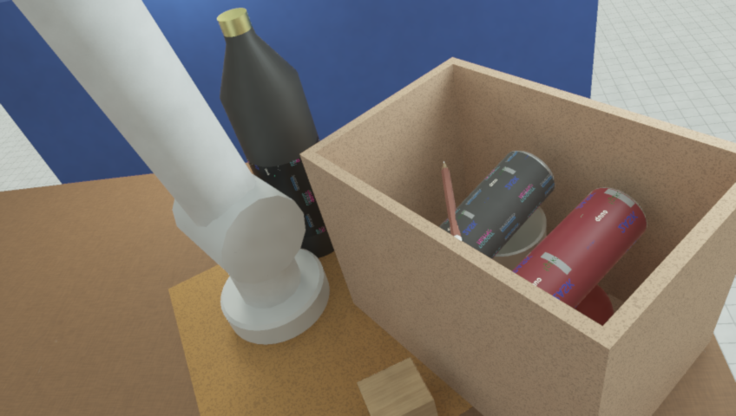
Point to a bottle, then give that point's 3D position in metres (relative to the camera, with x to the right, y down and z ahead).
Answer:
[271,120], at (-0.101, -0.092, 0.549)

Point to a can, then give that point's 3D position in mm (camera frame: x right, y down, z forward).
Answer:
(584,245), at (166, 29, 405)

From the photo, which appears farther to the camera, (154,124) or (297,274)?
(297,274)

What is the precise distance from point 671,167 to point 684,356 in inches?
6.32

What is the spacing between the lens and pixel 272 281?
57.2cm

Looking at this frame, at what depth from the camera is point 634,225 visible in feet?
1.38

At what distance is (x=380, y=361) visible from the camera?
55.5 cm

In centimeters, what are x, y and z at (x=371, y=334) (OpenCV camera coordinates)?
(0.3, 13.9, 58.3)

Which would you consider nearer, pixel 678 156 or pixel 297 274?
pixel 678 156

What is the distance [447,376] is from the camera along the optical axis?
50.8 centimetres

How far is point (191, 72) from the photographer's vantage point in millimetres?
1009

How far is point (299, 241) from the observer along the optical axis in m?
0.55

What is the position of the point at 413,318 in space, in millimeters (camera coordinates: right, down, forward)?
(42, 102, 489)

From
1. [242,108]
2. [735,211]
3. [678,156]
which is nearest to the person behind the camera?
[735,211]

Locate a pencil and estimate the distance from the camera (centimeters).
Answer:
(450, 201), 47.9 centimeters

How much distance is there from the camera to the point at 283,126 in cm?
55.8

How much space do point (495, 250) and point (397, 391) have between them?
0.15 meters

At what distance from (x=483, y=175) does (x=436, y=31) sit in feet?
1.32

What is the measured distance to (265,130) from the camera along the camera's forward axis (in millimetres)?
555

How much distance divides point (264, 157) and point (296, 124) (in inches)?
2.03
